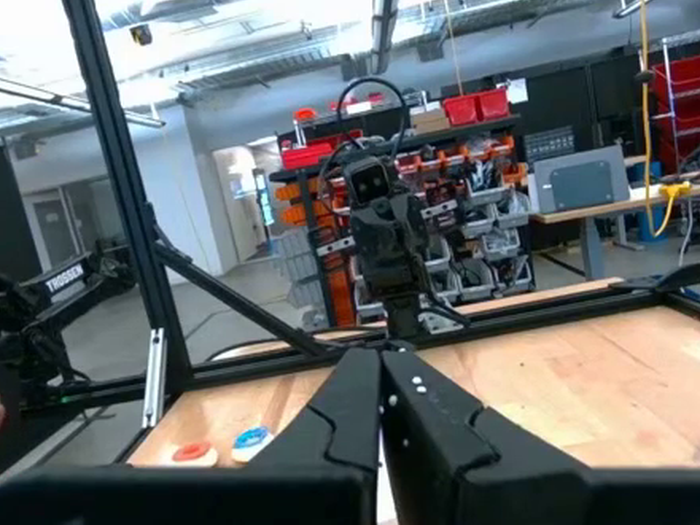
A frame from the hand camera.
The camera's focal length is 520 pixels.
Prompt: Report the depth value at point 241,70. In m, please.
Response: 4.47

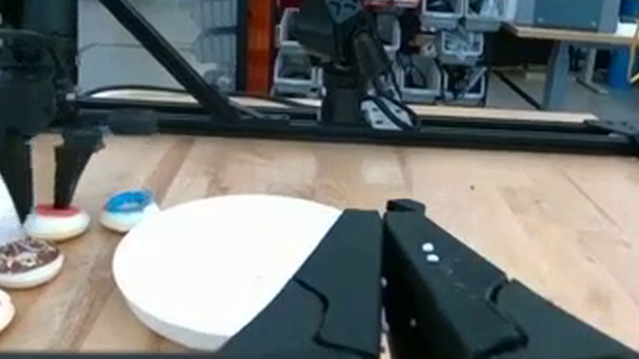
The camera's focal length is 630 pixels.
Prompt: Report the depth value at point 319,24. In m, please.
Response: 0.69

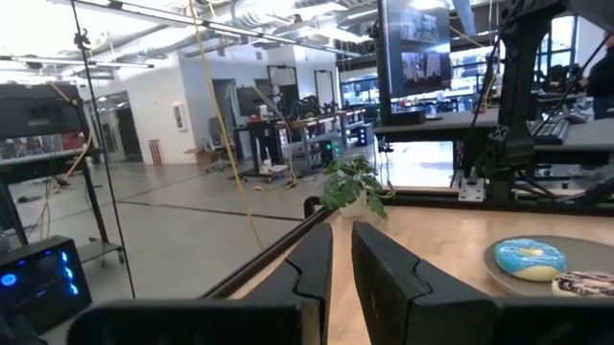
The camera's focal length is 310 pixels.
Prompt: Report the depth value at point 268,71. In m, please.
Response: 4.92

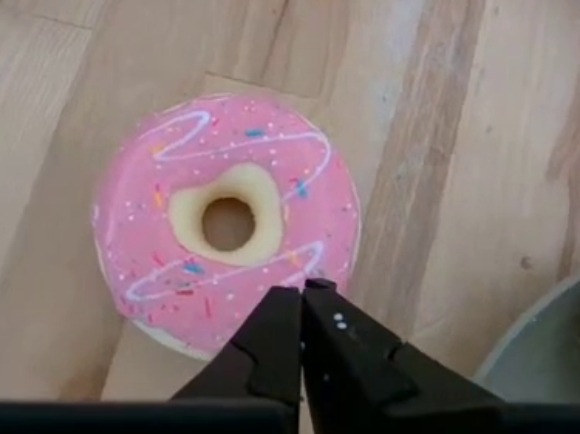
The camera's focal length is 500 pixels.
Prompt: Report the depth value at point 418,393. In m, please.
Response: 0.06

